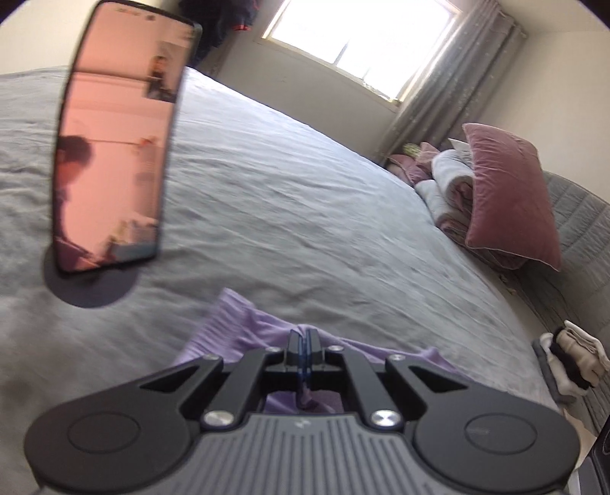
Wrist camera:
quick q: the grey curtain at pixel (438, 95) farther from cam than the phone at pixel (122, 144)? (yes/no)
yes
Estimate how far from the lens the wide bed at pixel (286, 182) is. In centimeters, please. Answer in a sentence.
The wide bed at pixel (286, 182) sits about 51.4 centimetres away.
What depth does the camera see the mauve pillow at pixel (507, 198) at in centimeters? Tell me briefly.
Approximately 80.4 centimetres.
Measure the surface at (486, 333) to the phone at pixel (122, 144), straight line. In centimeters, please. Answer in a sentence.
The distance is about 62.0 centimetres.
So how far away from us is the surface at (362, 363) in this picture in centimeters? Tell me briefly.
Roughly 9.5 centimetres from the viewpoint.
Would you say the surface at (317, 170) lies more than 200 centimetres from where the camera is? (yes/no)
no
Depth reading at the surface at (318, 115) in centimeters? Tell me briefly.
About 225.1 centimetres.
